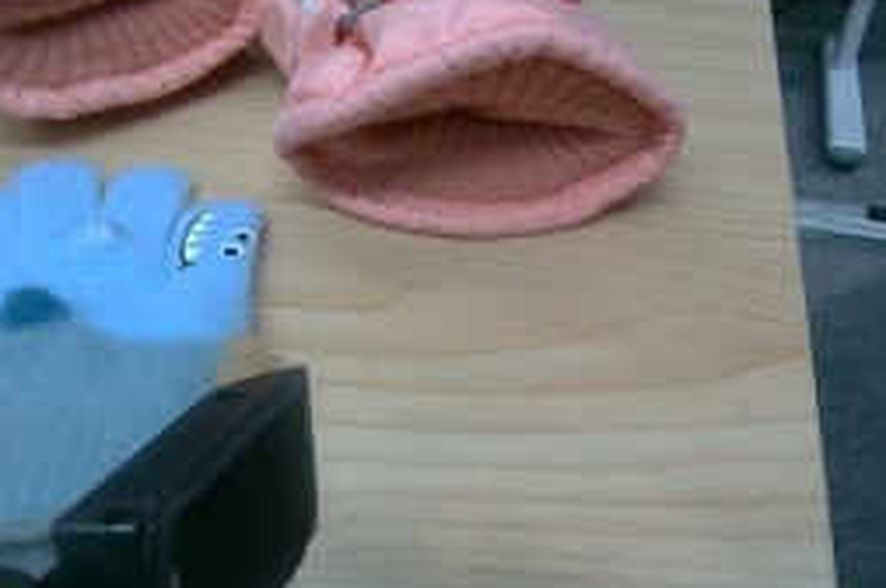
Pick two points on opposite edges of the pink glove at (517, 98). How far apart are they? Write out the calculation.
Actual span ~ 9.2 cm
Edge pixels: (288, 98), (670, 98)
Span in pixels = 670 - 288 = 382 px
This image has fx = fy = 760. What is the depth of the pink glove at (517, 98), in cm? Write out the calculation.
Depth = focal length * actual span / span in pixels = 760 * 9.2 / 382 = 18.3 cm
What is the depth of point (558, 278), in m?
0.187
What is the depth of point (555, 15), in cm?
17.3
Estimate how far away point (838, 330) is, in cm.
107.8
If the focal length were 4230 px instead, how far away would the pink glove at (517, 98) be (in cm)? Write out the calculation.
Depth = focal length * actual span / span in pixels = 4230 * 9.2 / 382 = 101.9 cm
